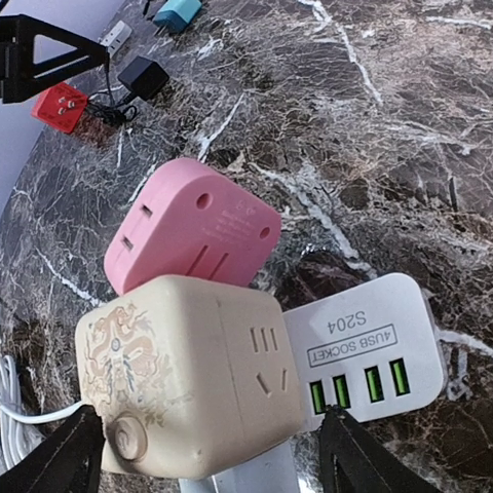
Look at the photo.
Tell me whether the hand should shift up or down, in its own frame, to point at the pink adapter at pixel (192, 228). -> up
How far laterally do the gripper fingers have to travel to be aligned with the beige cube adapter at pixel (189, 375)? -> 0.6 centimetres left
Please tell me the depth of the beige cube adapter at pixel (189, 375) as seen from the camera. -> 8.3 centimetres
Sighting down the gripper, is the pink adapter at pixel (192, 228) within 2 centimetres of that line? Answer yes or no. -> no
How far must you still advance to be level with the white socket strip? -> 2.4 centimetres
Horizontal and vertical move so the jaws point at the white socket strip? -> 5.3 centimetres right, 0.7 centimetres up
